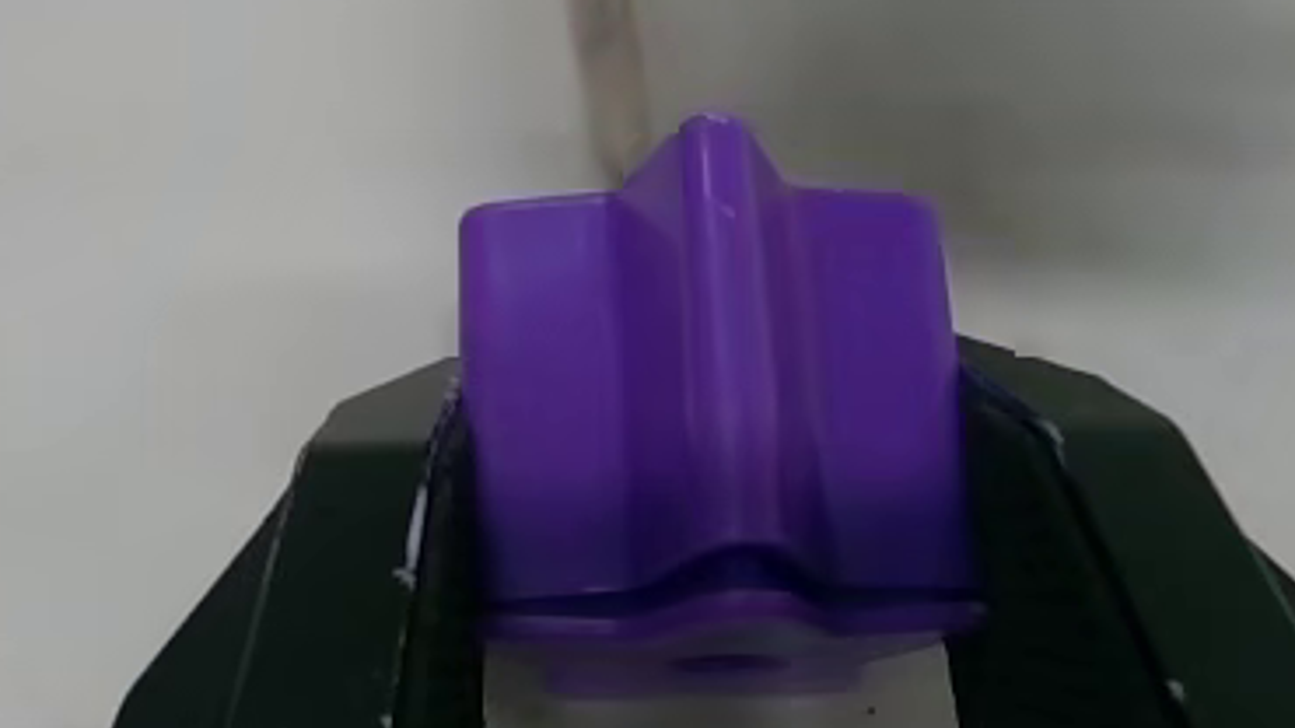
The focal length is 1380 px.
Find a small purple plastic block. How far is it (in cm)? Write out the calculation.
Position in the image: (712, 351)
Opposite edges: (475, 429), (953, 385)
Size in the image = sqrt((953 - 475)^2 + (429 - 385)^2) = 480 px
True size ≈ 3.0 cm
Distance = focal length * true size / size in the image = 1380 * 3.0 / 480 = 8.6 cm
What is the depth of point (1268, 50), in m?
0.13
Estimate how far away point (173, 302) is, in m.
0.11
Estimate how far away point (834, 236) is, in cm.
8.8
